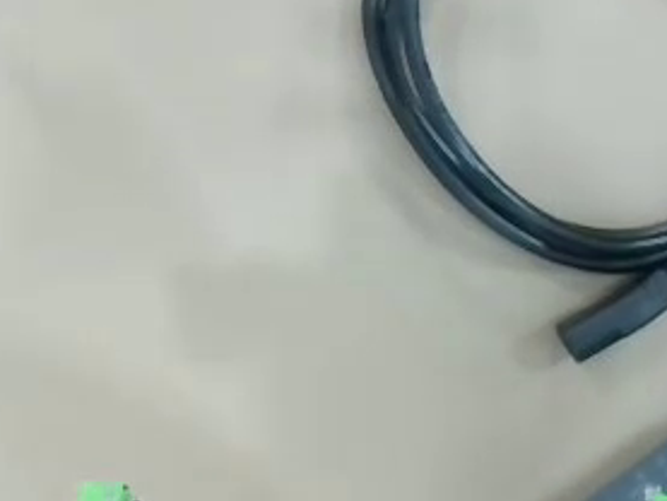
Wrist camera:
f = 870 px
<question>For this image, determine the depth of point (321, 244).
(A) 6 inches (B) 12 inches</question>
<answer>(B) 12 inches</answer>
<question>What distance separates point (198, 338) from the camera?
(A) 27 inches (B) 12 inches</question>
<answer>(B) 12 inches</answer>
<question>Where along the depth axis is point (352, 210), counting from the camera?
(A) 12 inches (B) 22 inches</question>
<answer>(A) 12 inches</answer>
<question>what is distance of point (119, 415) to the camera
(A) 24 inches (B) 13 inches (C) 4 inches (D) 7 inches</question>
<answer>(B) 13 inches</answer>
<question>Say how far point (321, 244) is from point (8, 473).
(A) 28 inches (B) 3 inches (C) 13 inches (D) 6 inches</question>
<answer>(D) 6 inches</answer>
